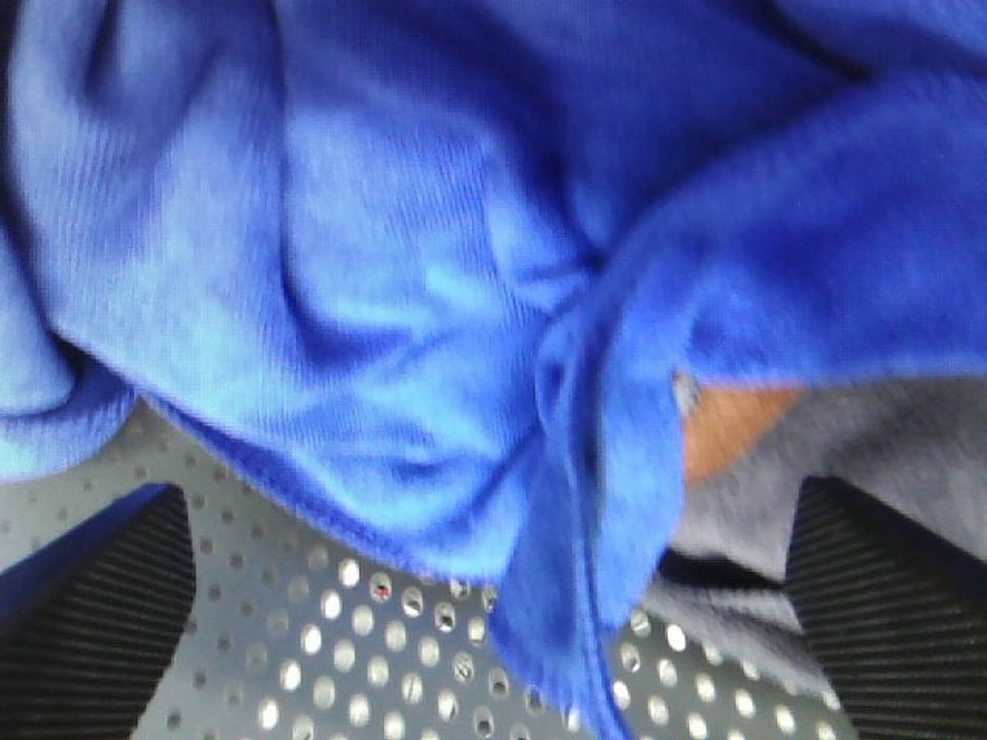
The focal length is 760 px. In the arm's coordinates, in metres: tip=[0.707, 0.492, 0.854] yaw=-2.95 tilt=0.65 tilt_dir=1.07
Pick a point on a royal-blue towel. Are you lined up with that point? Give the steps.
Royal-blue towel: pixel (432, 276)
Going straight down, the gripper lands at: (582, 361)
Gap right in the image ~ -0.039 m
Gap up in the image ~ -0.004 m
Image right, in the arm's axes = (cos(yaw), sin(yaw)) = (cos(-2.95), sin(-2.95)) = (-0.982, -0.190)
Image up, in the arm's axes = (-sin(yaw), cos(yaw)) = (0.190, -0.982)
Move = gap right * image right + gap up * image up = -0.039 * (-0.982, -0.190) + (-0.004) * (0.190, -0.982) = (0.038, 0.011) m
New position = tip + move = (0.707, 0.492) + (0.038, 0.011) = (0.745, 0.503) m
Length of the move = sqrt(0.038**2 + 0.011**2) = 0.040 m
Lined up (within 0.02 m)? 0.040 >= 0.02, so no
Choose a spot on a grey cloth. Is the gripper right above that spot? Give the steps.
Grey cloth: pixel (864, 447)
Going straight down, the gripper lands at: (582, 361)
Gap right in the image ~ 0.054 m
Gap up in the image ~ -0.015 m
Image right, in the arm's axes = (cos(yaw), sin(yaw)) = (cos(-2.95), sin(-2.95)) = (-0.982, -0.190)
Image up, in the arm's axes = (-sin(yaw), cos(yaw)) = (0.190, -0.982)
Move = gap right * image right + gap up * image up = 0.054 * (-0.982, -0.190) + (-0.015) * (0.190, -0.982) = (-0.056, 0.004) m
New position = tip + move = (0.707, 0.492) + (-0.056, 0.004) = (0.651, 0.496) m
Length of the move = sqrt((-0.056)**2 + 0.004**2) = 0.056 m
Lined up (within 0.02 m)? 0.056 >= 0.02, so no
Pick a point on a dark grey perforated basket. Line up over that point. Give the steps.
Dark grey perforated basket: pixel (357, 617)
Going straight down, the gripper lands at: (582, 361)
Gap right in the image ~ -0.042 m
Gap up in the image ~ -0.101 m
Image right, in the arm's axes = (cos(yaw), sin(yaw)) = (cos(-2.95), sin(-2.95)) = (-0.982, -0.190)
Image up, in the arm's axes = (-sin(yaw), cos(yaw)) = (0.190, -0.982)
Move = gap right * image right + gap up * image up = -0.042 * (-0.982, -0.190) + (-0.101) * (0.190, -0.982) = (0.022, 0.107) m
New position = tip + move = (0.707, 0.492) + (0.022, 0.107) = (0.729, 0.599) m
Length of the move = sqrt(0.022**2 + 0.107**2) = 0.109 m
Already lined up (within 0.02 m)? 0.109 >= 0.02, so no
